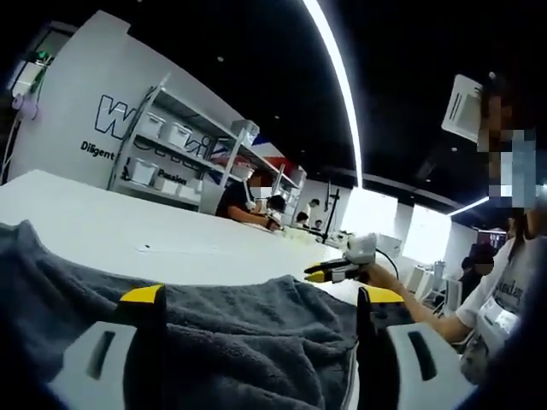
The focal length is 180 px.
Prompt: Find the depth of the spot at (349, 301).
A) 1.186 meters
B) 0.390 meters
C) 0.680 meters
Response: B

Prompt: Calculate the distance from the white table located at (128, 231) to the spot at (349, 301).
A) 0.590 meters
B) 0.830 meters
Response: A

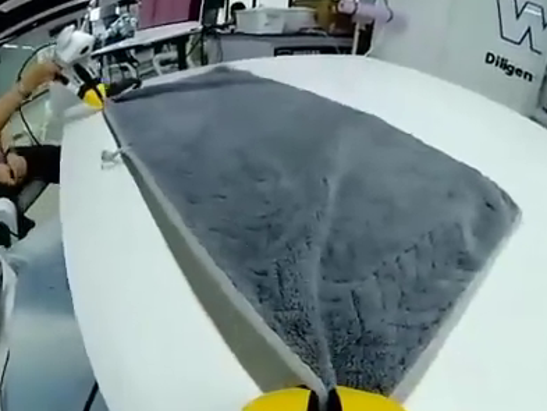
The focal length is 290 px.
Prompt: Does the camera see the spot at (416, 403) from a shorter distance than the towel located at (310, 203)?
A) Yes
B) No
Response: A

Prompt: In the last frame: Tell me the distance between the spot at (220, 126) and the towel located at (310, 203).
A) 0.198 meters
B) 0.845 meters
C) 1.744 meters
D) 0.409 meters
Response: A

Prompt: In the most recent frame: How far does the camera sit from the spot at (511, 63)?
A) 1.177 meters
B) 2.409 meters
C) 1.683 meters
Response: C

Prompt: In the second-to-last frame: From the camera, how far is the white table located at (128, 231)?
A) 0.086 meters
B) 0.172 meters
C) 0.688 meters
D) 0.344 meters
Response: D

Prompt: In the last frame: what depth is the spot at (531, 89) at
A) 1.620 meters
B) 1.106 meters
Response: A

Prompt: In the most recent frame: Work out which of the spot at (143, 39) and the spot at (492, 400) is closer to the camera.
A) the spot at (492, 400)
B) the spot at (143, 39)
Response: A

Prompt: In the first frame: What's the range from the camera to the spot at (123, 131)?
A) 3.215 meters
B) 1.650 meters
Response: B

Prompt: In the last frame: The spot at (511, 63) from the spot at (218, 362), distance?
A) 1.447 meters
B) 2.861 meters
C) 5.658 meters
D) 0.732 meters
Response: B

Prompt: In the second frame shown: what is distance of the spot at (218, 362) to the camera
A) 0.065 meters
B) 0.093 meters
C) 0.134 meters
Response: C

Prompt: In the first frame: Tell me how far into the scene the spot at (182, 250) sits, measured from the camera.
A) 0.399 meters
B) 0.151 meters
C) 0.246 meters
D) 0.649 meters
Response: A

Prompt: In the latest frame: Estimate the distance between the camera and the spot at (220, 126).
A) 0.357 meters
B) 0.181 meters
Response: A

